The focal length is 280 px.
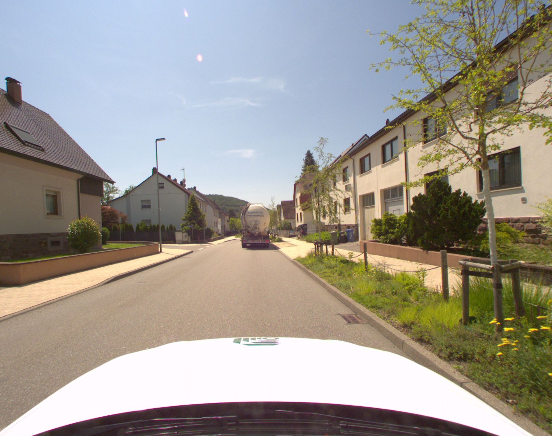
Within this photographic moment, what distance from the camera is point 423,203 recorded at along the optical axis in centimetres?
1007

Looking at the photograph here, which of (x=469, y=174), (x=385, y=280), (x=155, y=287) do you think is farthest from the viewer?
(x=469, y=174)

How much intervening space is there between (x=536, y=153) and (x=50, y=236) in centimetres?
2005

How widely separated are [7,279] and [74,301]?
3.18 m

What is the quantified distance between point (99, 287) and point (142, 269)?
3523 mm

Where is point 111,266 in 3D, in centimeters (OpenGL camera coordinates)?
(-739, -212, -1194)

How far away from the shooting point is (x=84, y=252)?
12.9 metres

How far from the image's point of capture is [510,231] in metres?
9.19

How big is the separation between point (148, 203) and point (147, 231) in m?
9.67

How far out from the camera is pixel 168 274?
10068 millimetres

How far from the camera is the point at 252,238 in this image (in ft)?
77.1

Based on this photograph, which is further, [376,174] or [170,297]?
[376,174]

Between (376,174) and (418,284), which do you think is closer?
(418,284)

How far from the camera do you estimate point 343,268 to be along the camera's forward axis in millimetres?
9364

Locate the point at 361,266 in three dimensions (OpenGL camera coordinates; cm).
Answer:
(274, -156, -939)

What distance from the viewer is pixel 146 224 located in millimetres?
41280

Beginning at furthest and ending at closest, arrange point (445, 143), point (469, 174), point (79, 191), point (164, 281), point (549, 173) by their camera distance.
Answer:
point (79, 191), point (469, 174), point (549, 173), point (164, 281), point (445, 143)

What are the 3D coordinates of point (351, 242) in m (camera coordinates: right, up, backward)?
(6.10, -2.02, -23.93)

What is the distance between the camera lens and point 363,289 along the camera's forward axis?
6.17 m

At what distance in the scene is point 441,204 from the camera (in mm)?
9989

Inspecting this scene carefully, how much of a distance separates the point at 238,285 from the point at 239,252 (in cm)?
1277

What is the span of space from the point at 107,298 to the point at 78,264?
5.09m

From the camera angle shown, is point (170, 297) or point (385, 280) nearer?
point (170, 297)
